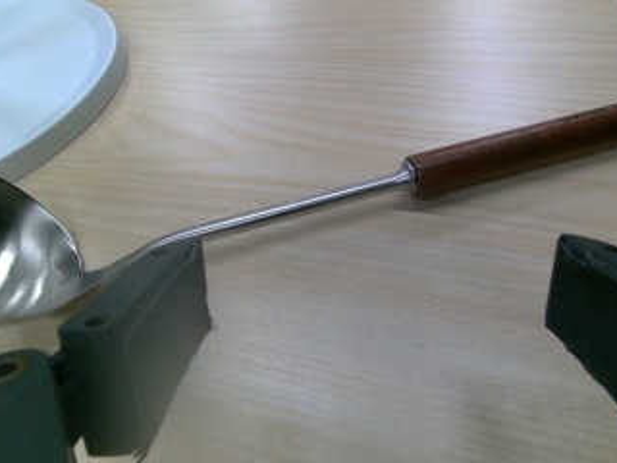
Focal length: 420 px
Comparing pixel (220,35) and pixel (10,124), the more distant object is pixel (220,35).
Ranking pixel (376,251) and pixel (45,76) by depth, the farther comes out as pixel (45,76).
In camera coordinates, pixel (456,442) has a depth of 11.6 cm.
